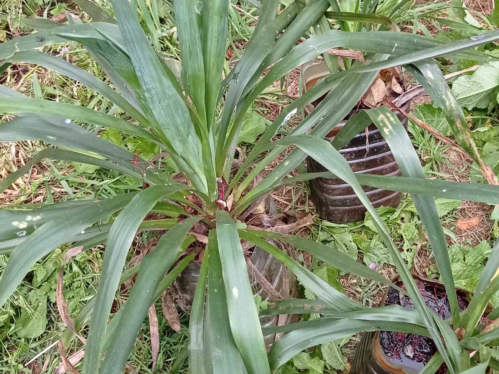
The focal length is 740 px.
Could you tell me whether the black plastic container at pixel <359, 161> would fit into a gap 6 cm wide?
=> no
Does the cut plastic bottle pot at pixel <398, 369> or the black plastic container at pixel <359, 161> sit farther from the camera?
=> the black plastic container
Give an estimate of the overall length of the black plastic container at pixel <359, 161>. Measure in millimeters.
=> ~251 mm
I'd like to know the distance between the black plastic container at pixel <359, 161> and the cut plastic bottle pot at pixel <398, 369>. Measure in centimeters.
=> ~35 cm
